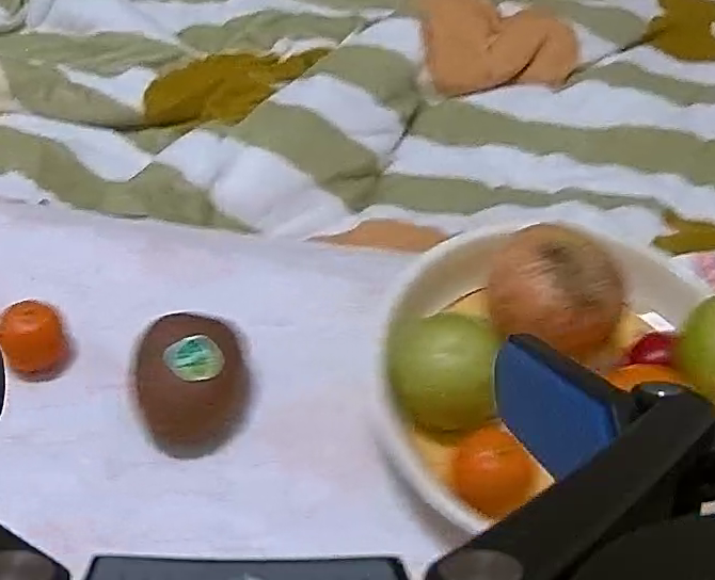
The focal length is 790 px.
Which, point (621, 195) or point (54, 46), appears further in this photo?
point (54, 46)

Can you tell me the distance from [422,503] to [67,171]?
54.9 cm

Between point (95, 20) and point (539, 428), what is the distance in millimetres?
934

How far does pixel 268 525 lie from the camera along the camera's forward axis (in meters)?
0.332

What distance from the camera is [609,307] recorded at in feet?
1.172

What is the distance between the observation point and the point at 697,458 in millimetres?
87

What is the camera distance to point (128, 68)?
0.857 metres

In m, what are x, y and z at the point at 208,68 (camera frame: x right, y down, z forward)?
(-0.165, -0.247, 0.855)

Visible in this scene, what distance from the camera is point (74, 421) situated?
14.00 inches

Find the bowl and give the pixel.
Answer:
(410,457)

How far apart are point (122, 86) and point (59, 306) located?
19.85 inches

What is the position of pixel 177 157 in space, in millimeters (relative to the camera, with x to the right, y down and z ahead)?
(-164, -121, 711)

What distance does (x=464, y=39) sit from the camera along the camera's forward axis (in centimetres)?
91.5

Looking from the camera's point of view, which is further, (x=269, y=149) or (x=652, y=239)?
(x=269, y=149)

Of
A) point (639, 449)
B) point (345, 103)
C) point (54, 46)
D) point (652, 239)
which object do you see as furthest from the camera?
point (54, 46)

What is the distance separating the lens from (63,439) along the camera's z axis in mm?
349

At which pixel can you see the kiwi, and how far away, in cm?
[191,383], 33.7 cm

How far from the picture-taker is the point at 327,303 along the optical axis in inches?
16.60

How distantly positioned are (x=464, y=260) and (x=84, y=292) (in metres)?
0.202
